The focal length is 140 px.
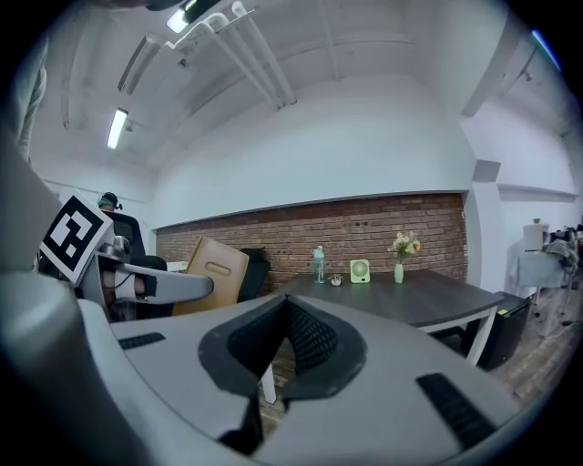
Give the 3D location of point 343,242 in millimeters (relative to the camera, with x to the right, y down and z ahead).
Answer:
(470, 112, 1191)

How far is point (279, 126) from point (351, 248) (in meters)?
1.568

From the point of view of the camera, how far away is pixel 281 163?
1.337 meters

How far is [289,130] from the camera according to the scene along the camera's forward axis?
133.8 centimetres

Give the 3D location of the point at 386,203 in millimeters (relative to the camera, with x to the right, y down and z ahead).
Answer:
(850, -239, 1078)

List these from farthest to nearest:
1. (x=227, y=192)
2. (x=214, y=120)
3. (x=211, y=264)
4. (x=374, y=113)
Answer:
(x=214, y=120), (x=227, y=192), (x=374, y=113), (x=211, y=264)

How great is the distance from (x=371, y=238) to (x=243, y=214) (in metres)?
1.397

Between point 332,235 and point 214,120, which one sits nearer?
point 332,235

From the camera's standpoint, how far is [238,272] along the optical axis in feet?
0.568

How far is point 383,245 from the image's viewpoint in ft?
3.487

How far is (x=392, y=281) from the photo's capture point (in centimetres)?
79.0

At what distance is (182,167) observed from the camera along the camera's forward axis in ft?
6.948

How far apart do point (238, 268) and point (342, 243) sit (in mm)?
1151

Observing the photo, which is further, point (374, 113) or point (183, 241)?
point (183, 241)

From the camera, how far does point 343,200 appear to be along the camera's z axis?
1219 mm

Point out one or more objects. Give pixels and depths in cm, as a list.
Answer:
- wooden chair [211,273]: 15.6 cm
- table [410,296]: 53.0 cm

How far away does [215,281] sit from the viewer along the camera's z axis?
6.07 inches

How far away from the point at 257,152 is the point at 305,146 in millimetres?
584
